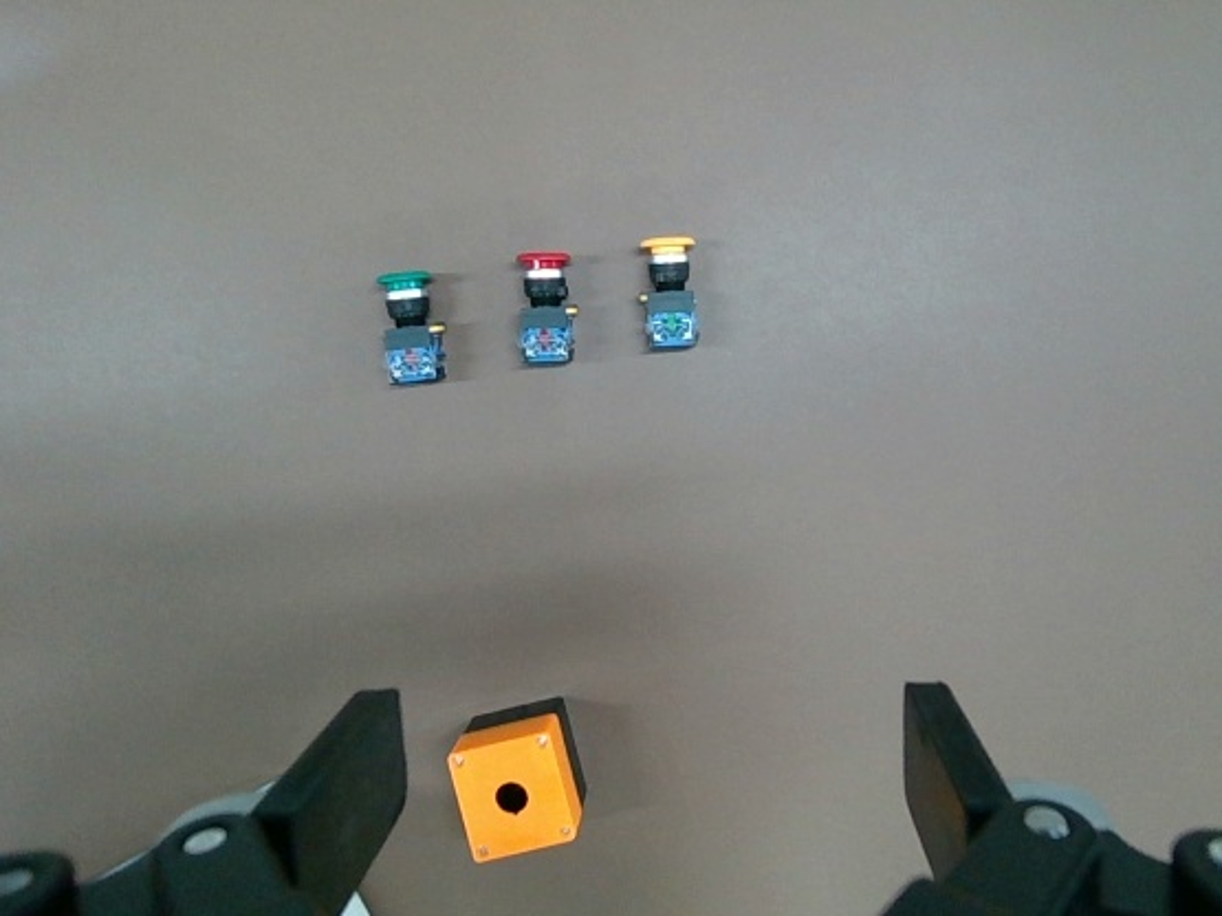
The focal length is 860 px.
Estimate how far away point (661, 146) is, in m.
0.617
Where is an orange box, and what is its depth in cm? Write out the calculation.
Location: (516, 771)
Endpoints: (455, 796), (577, 765)
Size in pixels = √((577 − 455)² + (796 − 765)²) = 126 px
True size ≈ 8.3 cm
Distance from the camera = focal length × true size / size in pixels = 860 × 8.3 / 126 = 56.7 cm
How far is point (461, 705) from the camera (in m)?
0.637
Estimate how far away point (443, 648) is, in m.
0.634
